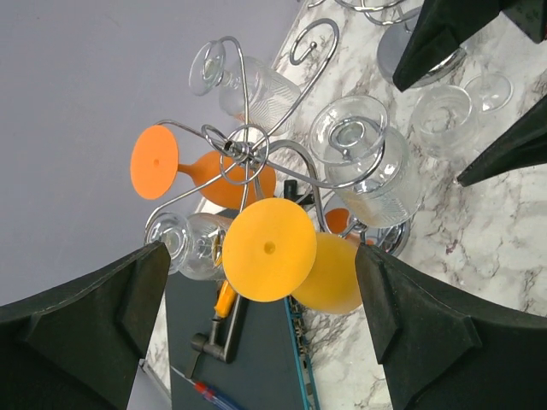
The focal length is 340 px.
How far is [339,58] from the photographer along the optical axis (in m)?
0.665

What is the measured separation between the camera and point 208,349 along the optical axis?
23.00 inches

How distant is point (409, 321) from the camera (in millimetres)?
95

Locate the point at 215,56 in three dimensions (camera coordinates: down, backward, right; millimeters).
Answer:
(-149, -325, -59)

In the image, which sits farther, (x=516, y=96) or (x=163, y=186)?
(x=516, y=96)

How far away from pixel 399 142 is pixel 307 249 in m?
0.098

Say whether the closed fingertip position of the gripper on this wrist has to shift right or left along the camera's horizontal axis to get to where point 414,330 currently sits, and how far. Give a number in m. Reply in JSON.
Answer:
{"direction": "right", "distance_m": 0.045}

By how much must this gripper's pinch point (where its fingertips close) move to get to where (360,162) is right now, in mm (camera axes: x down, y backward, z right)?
(-50, -72, 62)

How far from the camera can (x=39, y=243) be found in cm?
57.6

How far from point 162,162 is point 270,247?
15.7 centimetres

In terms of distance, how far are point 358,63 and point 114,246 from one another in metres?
0.606

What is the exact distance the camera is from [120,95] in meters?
0.571

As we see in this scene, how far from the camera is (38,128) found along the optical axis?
1.664 feet

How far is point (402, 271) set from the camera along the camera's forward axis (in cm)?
10.6

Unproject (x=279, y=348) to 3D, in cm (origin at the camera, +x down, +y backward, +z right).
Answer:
(22.5, -54.0, 0.4)

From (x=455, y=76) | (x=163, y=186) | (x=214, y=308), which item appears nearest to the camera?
(x=163, y=186)

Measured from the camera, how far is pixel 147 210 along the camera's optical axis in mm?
703

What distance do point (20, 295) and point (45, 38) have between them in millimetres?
431

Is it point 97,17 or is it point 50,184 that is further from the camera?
point 50,184

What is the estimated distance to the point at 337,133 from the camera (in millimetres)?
234

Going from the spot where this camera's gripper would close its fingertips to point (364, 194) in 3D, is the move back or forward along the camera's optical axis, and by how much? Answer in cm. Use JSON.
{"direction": "forward", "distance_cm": 7.7}

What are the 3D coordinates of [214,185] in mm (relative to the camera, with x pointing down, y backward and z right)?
(-28, -395, -72)

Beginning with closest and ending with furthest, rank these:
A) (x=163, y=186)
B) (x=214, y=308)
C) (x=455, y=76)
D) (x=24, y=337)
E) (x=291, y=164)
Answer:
(x=24, y=337)
(x=163, y=186)
(x=455, y=76)
(x=214, y=308)
(x=291, y=164)

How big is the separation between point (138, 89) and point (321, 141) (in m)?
0.476

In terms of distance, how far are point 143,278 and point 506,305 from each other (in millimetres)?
473

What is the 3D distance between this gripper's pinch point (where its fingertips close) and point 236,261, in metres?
0.109

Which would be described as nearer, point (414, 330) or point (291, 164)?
point (414, 330)
